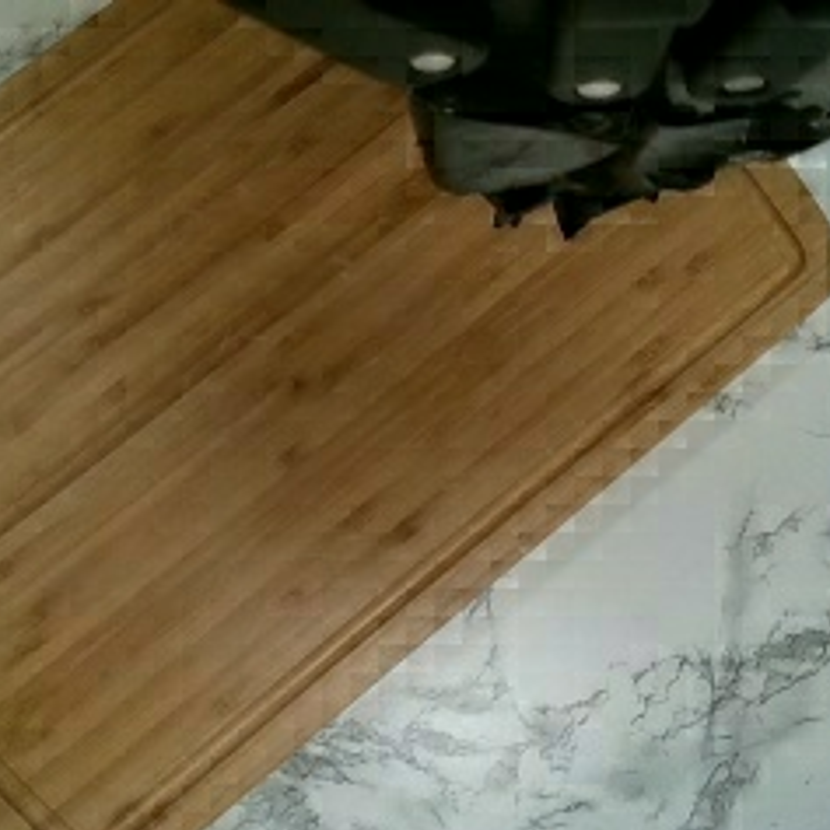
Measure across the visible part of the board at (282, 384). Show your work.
True size ≈ 29.0 cm
Endpoints: (18, 74), (465, 600)
Size in pixels = sqrt((465 - 18)^2 + (600 - 74)^2) = 690 px
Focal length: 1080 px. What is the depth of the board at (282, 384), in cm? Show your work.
Distance from the camera = focal length * true size / size in pixels = 1080 * 29.0 / 690 = 45.4 cm
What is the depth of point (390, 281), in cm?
43.9
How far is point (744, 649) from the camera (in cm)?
42.0
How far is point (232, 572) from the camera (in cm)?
41.7
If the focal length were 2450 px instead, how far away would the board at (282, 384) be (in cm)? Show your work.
Distance from the camera = focal length * true size / size in pixels = 2450 * 29.0 / 690 = 103.0 cm
